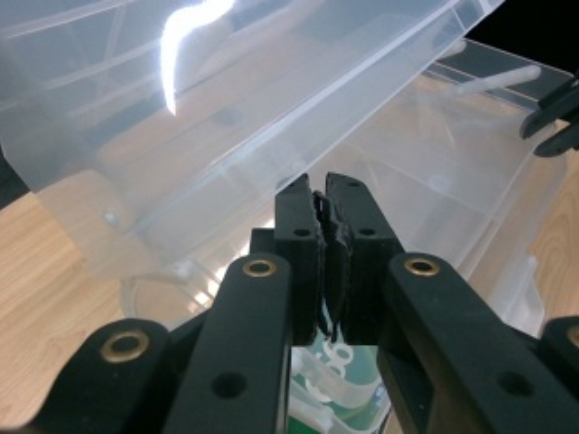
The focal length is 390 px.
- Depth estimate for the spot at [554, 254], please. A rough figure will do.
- Roughly 15 in from the viewpoint.
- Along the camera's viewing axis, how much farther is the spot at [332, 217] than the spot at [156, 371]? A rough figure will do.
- That's about 2 in.
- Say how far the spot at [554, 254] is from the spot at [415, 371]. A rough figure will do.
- 15 in
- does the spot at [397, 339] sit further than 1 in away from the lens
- Yes.
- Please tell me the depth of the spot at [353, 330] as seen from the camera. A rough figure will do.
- 4 in from the camera.
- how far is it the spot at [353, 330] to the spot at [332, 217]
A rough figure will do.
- About 1 in.
